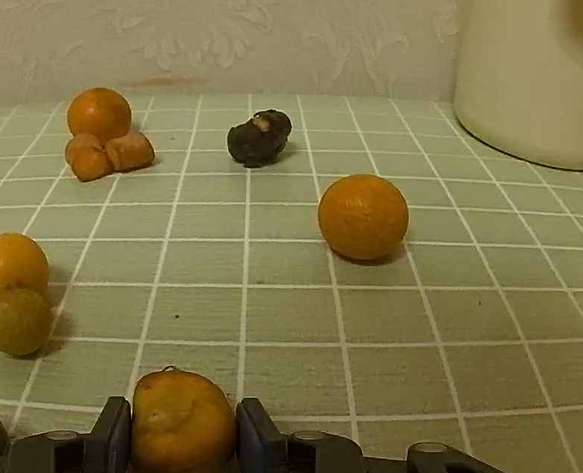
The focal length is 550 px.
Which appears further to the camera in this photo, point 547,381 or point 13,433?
point 547,381

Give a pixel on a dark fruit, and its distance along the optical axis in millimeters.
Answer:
(259, 137), 315 millimeters

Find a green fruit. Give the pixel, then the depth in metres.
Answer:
[13, 323], 0.176 metres

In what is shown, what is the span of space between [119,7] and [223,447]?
15.45 inches

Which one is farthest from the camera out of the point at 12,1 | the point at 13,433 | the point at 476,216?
the point at 12,1

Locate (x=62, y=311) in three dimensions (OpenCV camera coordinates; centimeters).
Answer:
(-9.2, 3.0, 21.2)

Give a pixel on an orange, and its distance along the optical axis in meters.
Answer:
(9, 265), 0.195 meters

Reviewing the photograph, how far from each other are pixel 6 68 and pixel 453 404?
0.442 m

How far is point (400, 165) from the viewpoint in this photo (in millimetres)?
341

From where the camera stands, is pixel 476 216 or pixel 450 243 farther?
pixel 476 216

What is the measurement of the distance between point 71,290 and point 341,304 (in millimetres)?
114

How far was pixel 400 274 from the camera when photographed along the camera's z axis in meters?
0.245

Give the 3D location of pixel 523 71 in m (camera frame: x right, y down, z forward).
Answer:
(0.154, -0.107, 0.330)

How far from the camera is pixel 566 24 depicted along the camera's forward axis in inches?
11.78

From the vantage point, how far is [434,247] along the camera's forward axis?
0.266 m

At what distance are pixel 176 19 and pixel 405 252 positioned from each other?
0.938 feet

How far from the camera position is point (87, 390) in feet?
0.585

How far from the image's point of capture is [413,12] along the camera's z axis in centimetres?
43.1

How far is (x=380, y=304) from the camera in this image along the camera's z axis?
0.227m

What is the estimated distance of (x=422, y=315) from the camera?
0.731 ft
